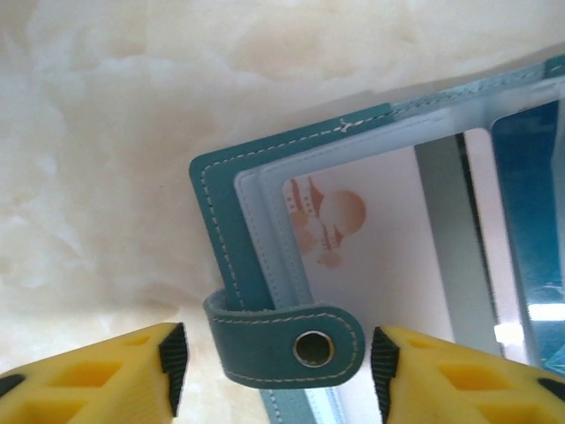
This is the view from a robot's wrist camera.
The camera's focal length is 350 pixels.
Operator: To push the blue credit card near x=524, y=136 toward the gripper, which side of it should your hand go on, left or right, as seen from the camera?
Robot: right
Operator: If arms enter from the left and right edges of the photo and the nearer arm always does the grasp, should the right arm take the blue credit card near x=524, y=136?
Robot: yes
